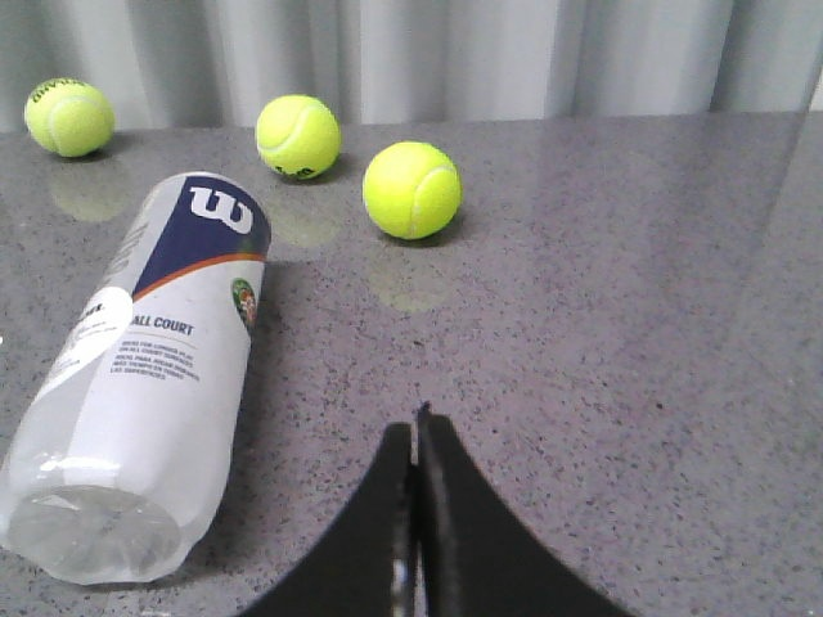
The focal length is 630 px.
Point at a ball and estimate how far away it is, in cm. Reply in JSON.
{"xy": [70, 116], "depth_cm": 52.7}
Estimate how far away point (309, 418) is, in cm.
30.4
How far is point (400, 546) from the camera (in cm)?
7.5
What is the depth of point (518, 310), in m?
0.376
